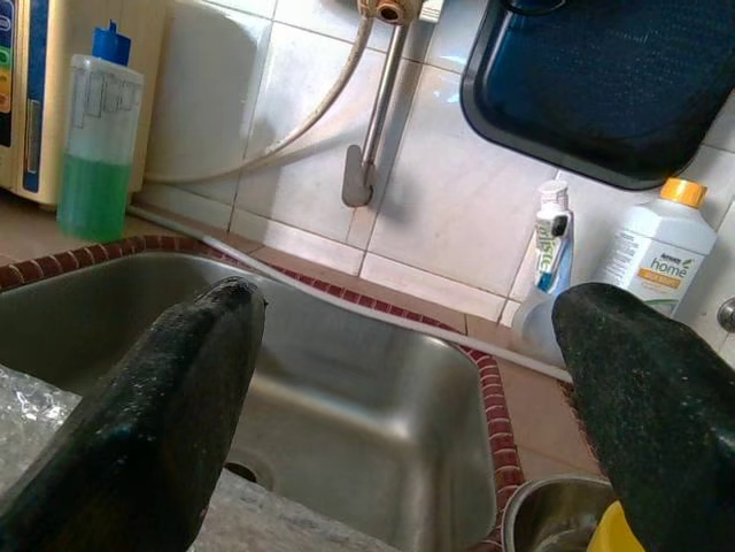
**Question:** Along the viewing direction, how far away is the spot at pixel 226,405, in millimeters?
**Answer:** Relative to the camera, the spot at pixel 226,405 sits at a depth of 77 mm.

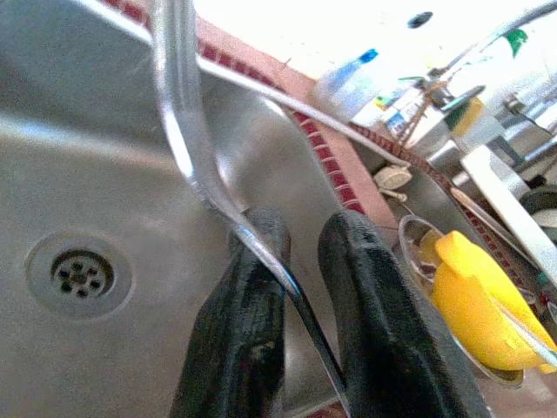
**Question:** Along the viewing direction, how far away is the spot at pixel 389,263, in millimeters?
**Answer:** Relative to the camera, the spot at pixel 389,263 sits at a depth of 72 mm.

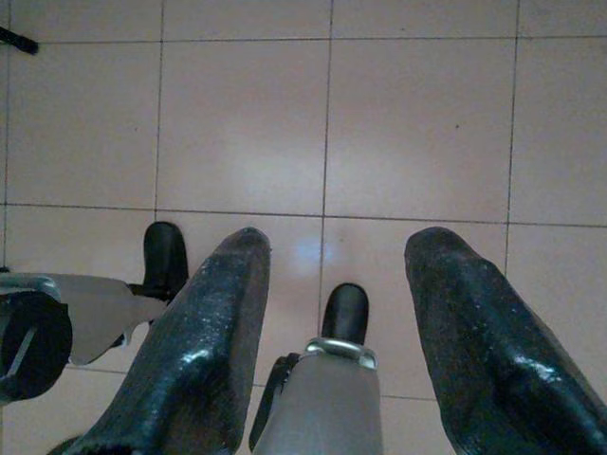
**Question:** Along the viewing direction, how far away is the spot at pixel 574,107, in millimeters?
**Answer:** Relative to the camera, the spot at pixel 574,107 sits at a depth of 611 mm.

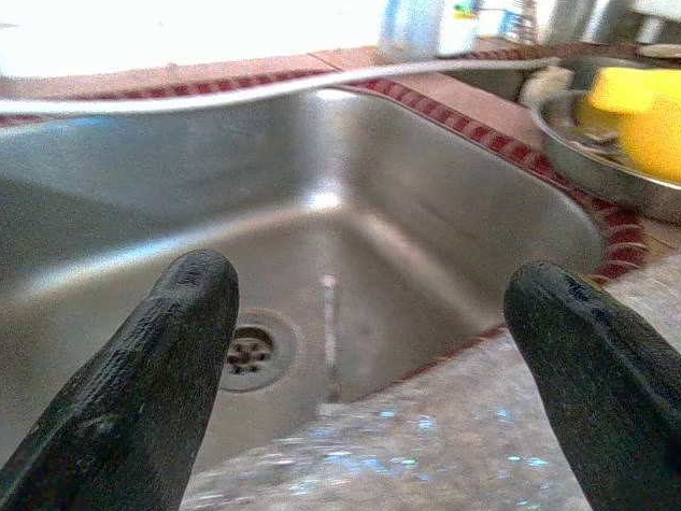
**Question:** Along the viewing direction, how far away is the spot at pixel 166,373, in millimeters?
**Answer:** Relative to the camera, the spot at pixel 166,373 sits at a depth of 67 mm.

